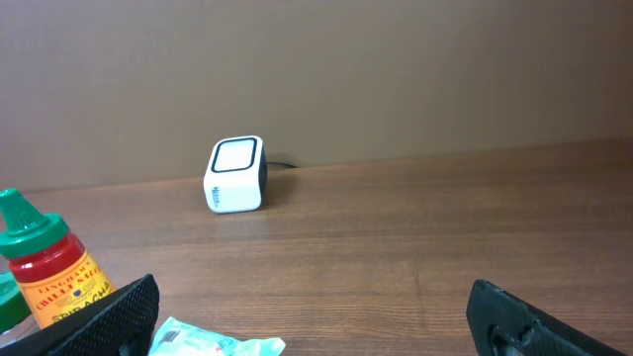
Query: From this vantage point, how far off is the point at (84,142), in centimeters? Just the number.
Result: 66.6
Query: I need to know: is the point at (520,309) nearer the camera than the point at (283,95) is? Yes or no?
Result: yes
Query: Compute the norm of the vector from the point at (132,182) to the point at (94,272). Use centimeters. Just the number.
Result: 50.4
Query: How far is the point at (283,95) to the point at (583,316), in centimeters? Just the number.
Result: 50.4
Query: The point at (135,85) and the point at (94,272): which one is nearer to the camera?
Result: point at (94,272)
